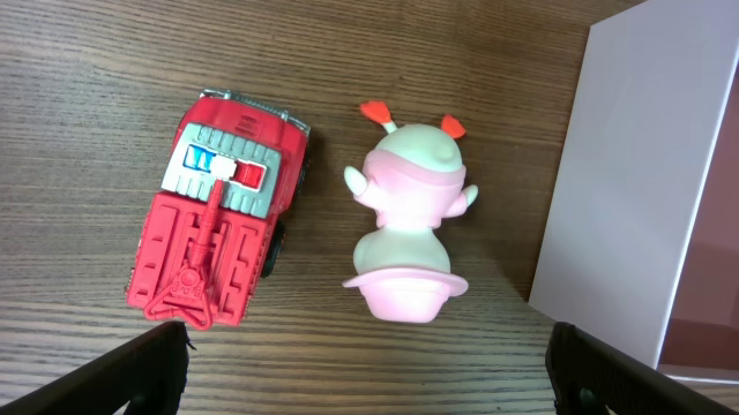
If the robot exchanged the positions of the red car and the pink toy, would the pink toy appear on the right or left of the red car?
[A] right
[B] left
B

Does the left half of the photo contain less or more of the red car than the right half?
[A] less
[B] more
B

